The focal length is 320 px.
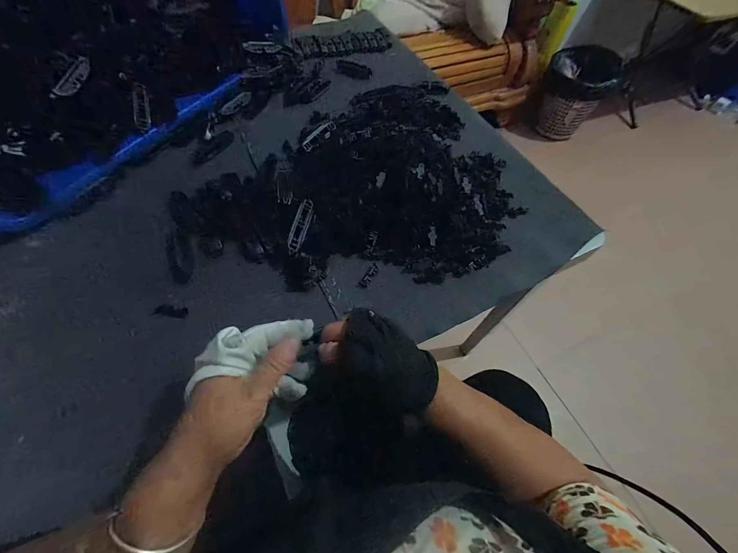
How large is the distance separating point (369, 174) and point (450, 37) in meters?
1.181

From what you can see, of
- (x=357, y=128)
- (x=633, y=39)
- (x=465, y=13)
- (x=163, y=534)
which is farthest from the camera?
(x=633, y=39)

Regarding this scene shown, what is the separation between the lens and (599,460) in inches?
30.66

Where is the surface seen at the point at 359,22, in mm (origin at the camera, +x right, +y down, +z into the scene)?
(-22, -604, 764)

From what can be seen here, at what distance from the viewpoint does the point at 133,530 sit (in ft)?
0.710

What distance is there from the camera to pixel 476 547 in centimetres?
25.2

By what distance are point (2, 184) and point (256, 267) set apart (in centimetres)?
33.6

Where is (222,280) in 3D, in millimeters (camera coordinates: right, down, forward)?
(-187, 6, 410)

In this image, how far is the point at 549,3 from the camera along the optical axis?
1178mm

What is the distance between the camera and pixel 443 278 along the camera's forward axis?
0.421 m

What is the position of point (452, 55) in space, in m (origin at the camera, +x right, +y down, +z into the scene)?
(0.333, -0.878, 1.277)

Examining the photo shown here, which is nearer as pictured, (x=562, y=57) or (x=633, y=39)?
(x=562, y=57)

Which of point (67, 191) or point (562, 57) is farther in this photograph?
point (562, 57)

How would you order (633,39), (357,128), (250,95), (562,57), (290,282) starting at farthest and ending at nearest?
(633,39)
(562,57)
(250,95)
(357,128)
(290,282)

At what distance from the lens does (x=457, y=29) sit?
1.262 meters

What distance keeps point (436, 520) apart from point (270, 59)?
75.4 cm

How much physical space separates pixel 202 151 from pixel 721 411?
35.19 inches

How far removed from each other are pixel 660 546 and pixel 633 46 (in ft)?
7.404

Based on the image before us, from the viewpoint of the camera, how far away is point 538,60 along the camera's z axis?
1.483m

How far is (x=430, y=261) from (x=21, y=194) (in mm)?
537

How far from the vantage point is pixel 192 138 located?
520 mm

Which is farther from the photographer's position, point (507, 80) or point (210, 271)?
point (507, 80)

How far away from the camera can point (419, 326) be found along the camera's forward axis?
1.287 ft
